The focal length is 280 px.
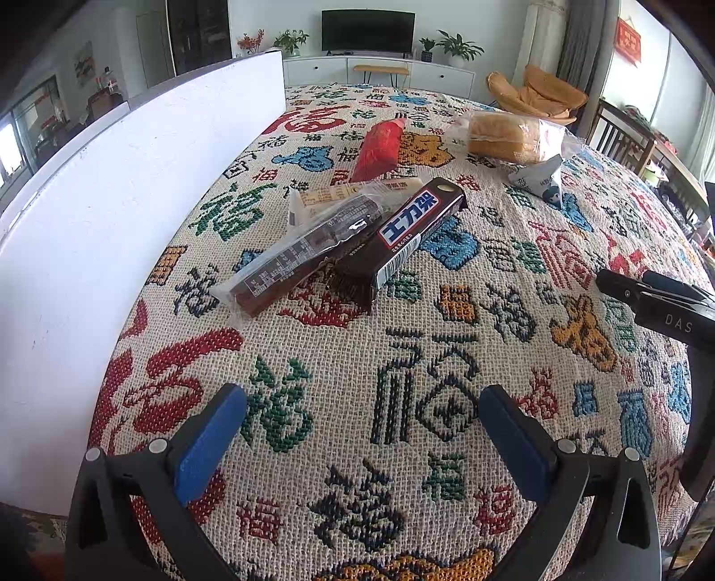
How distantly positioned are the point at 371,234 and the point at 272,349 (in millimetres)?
76

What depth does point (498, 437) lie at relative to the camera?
8.6cm

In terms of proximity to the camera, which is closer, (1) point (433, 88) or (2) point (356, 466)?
(2) point (356, 466)

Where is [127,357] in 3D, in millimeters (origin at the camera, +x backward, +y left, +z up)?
(-115, 136, -29)

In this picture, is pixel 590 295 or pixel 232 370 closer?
pixel 232 370

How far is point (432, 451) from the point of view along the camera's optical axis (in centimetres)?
10.1

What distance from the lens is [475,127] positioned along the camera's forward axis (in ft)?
0.70

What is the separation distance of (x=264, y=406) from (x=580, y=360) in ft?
0.56

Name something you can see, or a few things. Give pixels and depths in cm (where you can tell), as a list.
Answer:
- bagged bread loaf (510, 133): 18.4 cm
- blue label (408, 220): 14.1 cm
- patterned cloth (402, 447): 10.3 cm
- white board (111, 223)
- red packet (380, 148): 18.6 cm
- clear-wrapped brown bar (294, 259)

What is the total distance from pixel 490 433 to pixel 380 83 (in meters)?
2.83

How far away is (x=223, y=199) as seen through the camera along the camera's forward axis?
0.19m

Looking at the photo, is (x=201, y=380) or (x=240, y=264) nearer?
(x=201, y=380)

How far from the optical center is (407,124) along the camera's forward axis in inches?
11.44

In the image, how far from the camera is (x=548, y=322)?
0.14 meters

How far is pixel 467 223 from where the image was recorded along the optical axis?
0.591 ft

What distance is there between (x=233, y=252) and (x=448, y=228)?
14.2cm

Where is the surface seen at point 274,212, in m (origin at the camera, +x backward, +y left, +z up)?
(-0.179, 0.061, 0.067)

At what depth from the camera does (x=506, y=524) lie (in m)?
0.08
